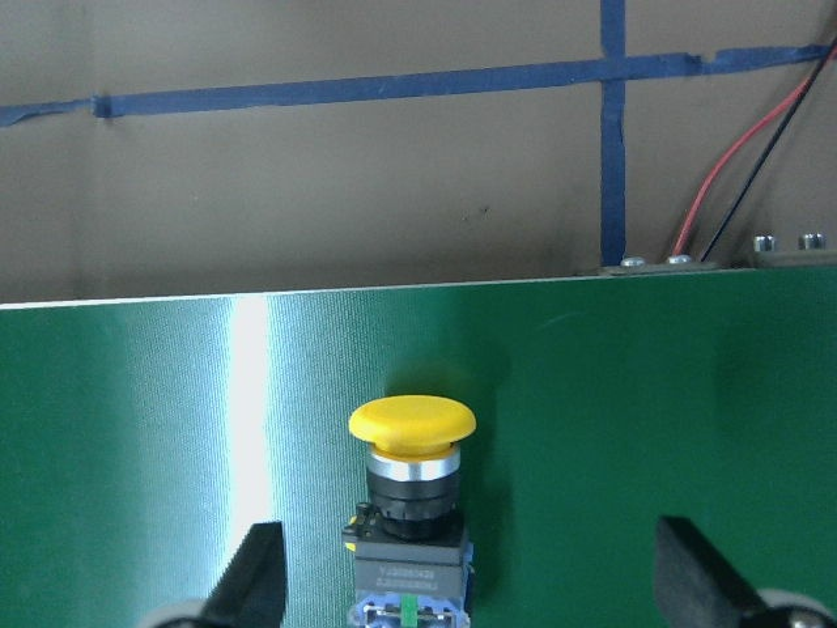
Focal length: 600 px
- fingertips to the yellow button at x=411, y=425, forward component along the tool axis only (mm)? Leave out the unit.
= 27
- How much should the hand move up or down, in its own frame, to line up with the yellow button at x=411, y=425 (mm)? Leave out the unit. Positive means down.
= -22
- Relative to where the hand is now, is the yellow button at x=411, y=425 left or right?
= left
